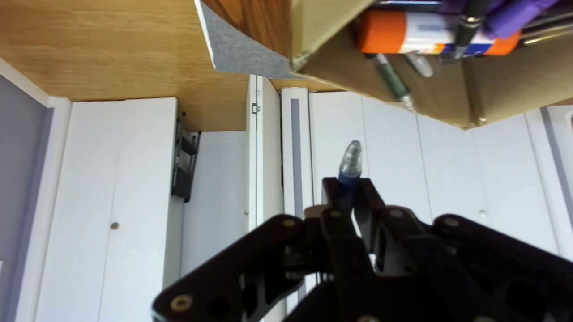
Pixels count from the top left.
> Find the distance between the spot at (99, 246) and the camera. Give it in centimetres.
Roughly 220.0 cm
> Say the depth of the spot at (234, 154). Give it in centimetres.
Roughly 283.3 cm
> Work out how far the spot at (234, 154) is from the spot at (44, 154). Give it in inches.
Roughly 53.8 in
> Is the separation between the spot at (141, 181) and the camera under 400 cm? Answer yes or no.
Yes
